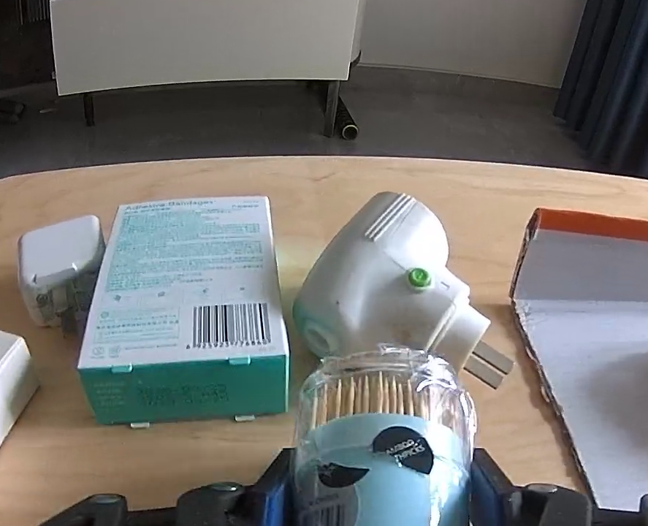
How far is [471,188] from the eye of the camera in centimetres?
33.1

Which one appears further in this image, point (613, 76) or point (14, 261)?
point (613, 76)

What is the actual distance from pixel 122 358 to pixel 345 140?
116.1cm

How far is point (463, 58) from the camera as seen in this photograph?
1542mm

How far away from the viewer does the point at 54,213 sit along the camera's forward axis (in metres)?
0.29

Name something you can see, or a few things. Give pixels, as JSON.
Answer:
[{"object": "wooden table", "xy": [169, 483]}, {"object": "pale-blue clear-topped toothpick jar", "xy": [381, 483]}]

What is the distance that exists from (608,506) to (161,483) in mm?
153

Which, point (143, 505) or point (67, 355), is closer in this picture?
point (143, 505)

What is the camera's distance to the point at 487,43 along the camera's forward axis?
4.961ft

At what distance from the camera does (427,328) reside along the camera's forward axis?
7.03 inches

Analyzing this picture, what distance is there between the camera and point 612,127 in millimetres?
1234

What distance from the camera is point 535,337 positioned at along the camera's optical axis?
0.22 m

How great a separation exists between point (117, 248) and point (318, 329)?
89 mm

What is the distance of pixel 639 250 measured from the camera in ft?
0.75

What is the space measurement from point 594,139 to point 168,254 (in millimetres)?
1382

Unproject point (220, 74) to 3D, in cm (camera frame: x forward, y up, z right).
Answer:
(103.5, 37.8, -21.0)

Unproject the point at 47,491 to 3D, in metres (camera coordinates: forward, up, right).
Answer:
(0.155, -0.072, -0.095)

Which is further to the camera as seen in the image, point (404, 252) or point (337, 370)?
point (404, 252)
